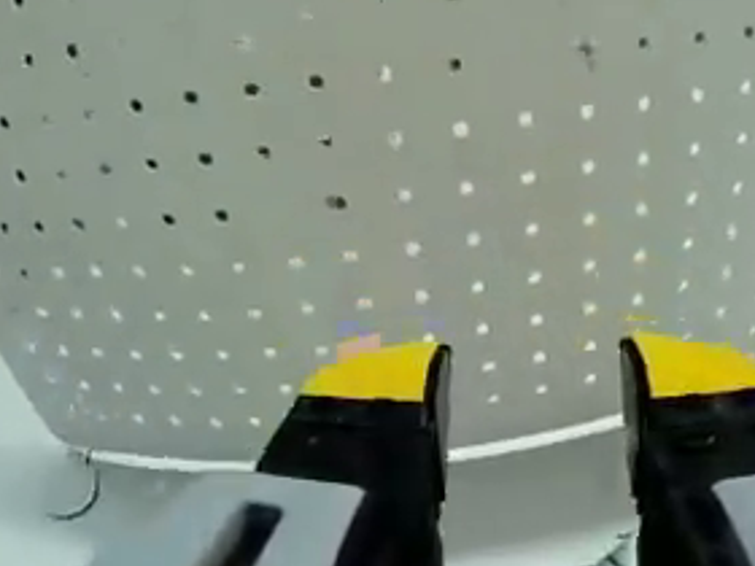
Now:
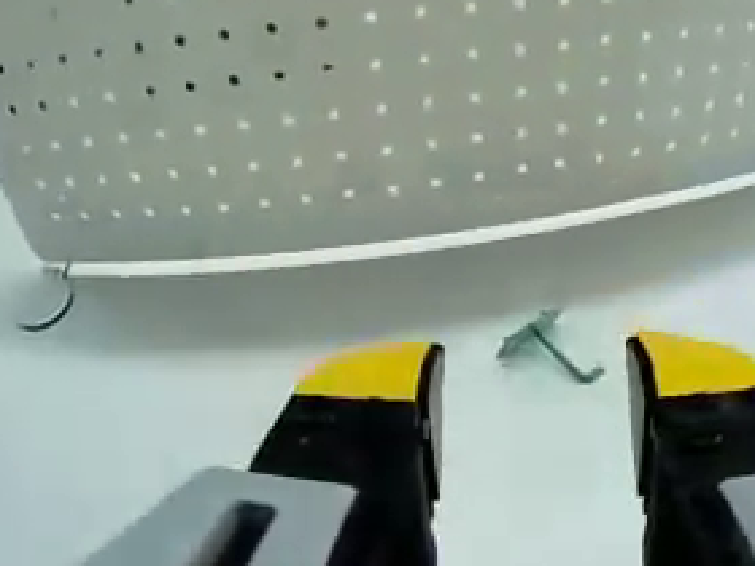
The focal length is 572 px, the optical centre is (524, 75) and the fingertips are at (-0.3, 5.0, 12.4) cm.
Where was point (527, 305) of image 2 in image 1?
[598, 525]
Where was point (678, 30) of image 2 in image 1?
[731, 183]
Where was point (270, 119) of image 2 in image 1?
[287, 308]
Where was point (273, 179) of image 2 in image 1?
[296, 367]
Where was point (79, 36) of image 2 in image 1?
[57, 207]
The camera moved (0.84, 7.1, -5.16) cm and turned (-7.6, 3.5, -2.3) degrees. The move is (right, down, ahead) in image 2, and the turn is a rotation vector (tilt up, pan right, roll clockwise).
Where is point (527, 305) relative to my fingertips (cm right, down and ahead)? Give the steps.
Same point in image 1: (598, 525)
Lens distortion: too large to triangulate
Depth ≈ 30.0 cm
Right of the camera ≈ 0.1 cm
Down from the camera ≈ 12.8 cm
Offset = (right, down, depth) - fingertips = (0.1, 12.8, 30.0) - (-0.3, 5.0, 12.4) = (0.4, 7.8, 17.6) cm
Between the fingers? no
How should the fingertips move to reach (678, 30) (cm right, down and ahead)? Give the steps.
Same point in image 1: (731, 183)
Lens distortion: too large to triangulate
Depth ≈ 33.3 cm
Right of the camera ≈ 9.2 cm
Down from the camera ≈ -2.7 cm
Offset = (right, down, depth) - fingertips = (9.2, -2.7, 33.3) - (-0.3, 5.0, 12.4) = (9.5, -7.7, 20.9) cm
Between the fingers? no
